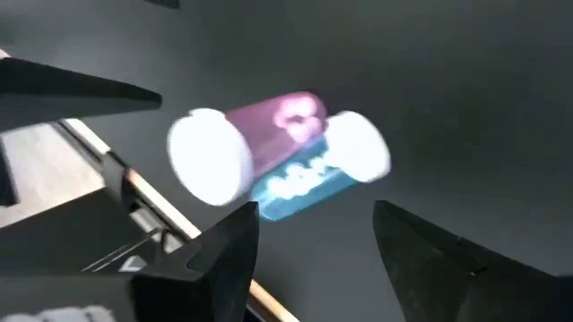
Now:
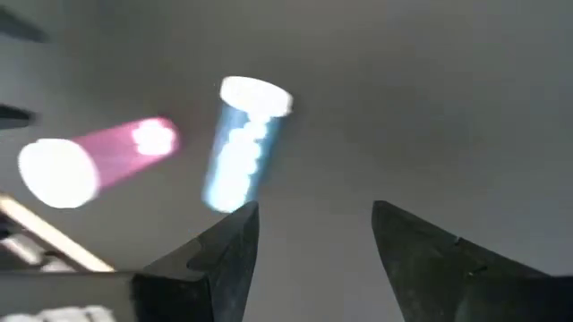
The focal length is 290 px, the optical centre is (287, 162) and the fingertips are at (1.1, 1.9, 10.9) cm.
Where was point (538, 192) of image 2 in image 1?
out of view
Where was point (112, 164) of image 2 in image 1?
[264, 145]
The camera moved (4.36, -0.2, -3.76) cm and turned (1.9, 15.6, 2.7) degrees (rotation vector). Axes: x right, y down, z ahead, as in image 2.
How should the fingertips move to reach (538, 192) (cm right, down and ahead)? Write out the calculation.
In image 1: out of view, so can't triangulate
Estimated depth ≈ 12.1 cm
Right of the camera = (x - centre x) * depth / focal length = (538 - 287) * 12.1 / 290 = 10.5 cm
Down from the camera = (y - centre y) * depth / focal length = (192 - 162) * 12.1 / 290 = 1.3 cm
From the fingertips = (right, down, depth) - fingertips = (10.5, 1.3, 12.1) - (1.1, 1.9, 10.9) = (9.4, -0.6, 1.2) cm
Would closing now pinch that exact spot? no
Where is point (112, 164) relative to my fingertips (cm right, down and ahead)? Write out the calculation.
In image 1: (264, 145)
Lens distortion: small
Without the rotation = (264, 145) rotated by (-1.9, -15.6, -2.7) degrees = (180, 157)
Shift in x = 180 - 112 = 68 px
Pixels from centre = 180 - 287 = -107 px
Depth = (focal length * move right - pixels from centre * move ahead) / shift = (290 * 4.36 - (-107) * (-3.76)) / 68 = (1264.4 - 402.32) / 68 = 862.08 / 68 = 12.7 cm
Right of the camera = (x - centre x) * depth / focal length = (112 - 287) * 12.7 / 290 = -7.7 cm
Down from the camera = (y - centre y) * depth / focal length = (164 - 162) * 12.7 / 290 = 0.1 cm
From the fingertips = (right, down, depth) - fingertips = (-7.7, 0.1, 12.7) - (1.1, 1.9, 10.9) = (-8.8, -1.8, 1.8) cm
Would closing now pinch that exact spot? no
